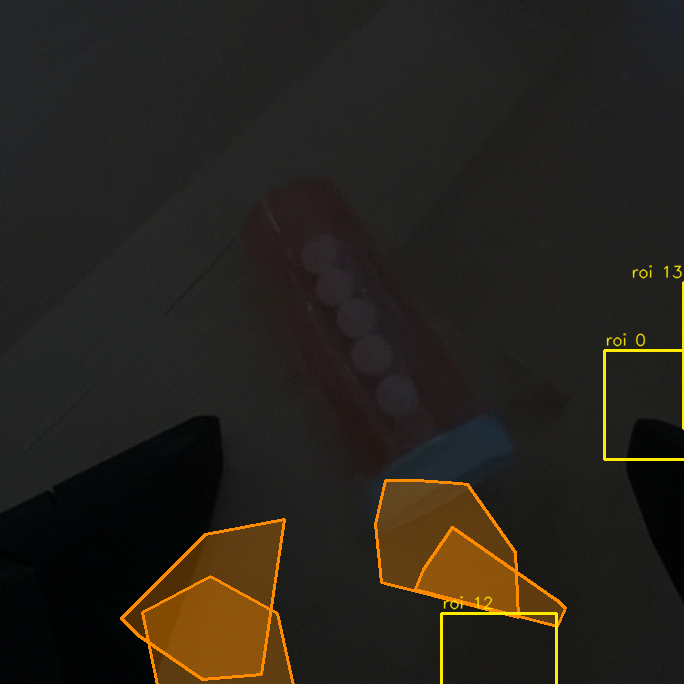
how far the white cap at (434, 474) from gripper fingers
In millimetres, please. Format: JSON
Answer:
{"answer_mm": 6}
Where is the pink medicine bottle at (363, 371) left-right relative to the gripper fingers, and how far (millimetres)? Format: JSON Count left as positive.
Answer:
{"left_mm": 11}
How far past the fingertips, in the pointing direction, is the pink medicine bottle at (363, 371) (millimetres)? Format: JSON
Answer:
{"answer_mm": 13}
